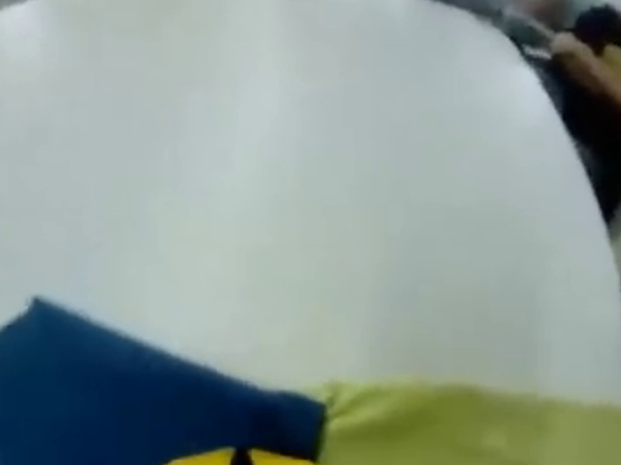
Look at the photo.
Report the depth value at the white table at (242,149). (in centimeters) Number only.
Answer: 23.1
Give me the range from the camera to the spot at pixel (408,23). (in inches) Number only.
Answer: 15.8
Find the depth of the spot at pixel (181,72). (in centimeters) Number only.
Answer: 28.6
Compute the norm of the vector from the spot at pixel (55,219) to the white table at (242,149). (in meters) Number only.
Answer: 0.125
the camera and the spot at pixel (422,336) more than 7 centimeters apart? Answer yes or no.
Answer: yes
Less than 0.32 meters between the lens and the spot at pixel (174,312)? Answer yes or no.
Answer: yes
